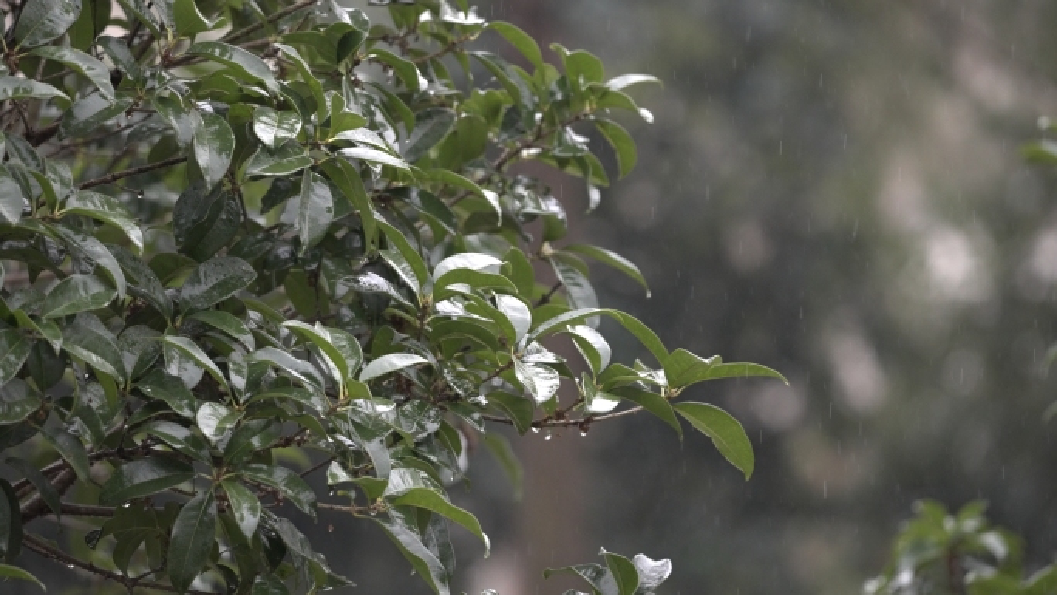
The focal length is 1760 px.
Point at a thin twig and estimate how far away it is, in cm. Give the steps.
Location: (564, 421)
Endpoints: (486, 421), (642, 410)
Size in pixels = √((642 - 486)² + (421 - 410)²) = 156 px
Real size ≈ 11.6 cm
Distance = focal length × real size / size in pixels = 1760 × 11.6 / 156 = 130.9 cm
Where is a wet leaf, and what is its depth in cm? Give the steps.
Location: (444, 510)
Endpoints: (405, 492), (490, 546)
Size in pixels = √((490 - 405)² + (546 - 492)²) = 101 px
Real size ≈ 6.8 cm
Distance = focal length × real size / size in pixels = 1760 × 6.8 / 101 = 118.5 cm
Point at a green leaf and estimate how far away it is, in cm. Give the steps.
Location: (601, 311)
Endpoints: (540, 323), (663, 343)
Size in pixels = √((663 - 540)² + (343 - 323)²) = 125 px
Real size ≈ 8.9 cm
Distance = focal length × real size / size in pixels = 1760 × 8.9 / 125 = 125.3 cm
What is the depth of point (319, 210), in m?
1.234
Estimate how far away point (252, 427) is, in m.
1.189
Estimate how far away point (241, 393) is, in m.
1.191
